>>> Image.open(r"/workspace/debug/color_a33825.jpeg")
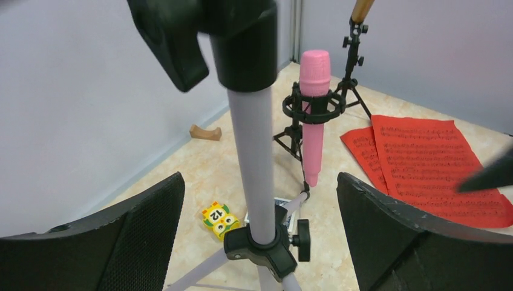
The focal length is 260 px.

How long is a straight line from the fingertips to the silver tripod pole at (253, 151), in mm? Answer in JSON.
{"estimate_mm": 27}

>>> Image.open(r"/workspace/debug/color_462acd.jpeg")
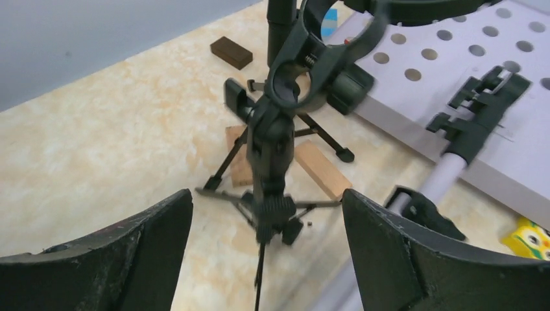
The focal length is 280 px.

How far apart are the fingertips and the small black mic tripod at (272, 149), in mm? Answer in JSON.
{"estimate_mm": 37}

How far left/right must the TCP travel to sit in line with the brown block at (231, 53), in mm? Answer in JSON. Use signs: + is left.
{"left_mm": 59}

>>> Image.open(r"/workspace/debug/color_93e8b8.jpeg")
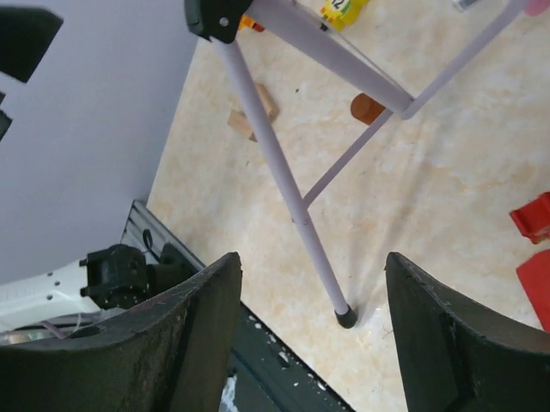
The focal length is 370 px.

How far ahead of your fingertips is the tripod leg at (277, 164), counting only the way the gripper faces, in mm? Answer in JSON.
{"estimate_mm": 109}

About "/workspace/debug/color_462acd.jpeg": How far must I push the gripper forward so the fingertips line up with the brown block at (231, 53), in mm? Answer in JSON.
{"estimate_mm": 299}

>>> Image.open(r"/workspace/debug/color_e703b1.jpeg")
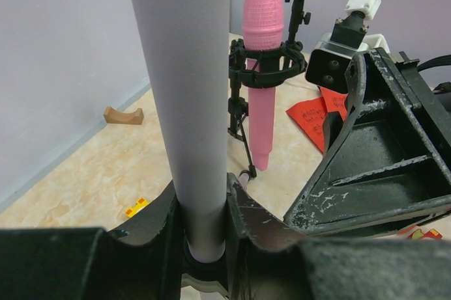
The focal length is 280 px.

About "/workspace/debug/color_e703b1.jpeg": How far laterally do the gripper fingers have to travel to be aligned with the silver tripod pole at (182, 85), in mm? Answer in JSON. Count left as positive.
{"left_mm": 5}

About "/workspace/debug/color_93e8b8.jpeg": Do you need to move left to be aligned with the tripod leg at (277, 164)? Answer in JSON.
{"estimate": true}

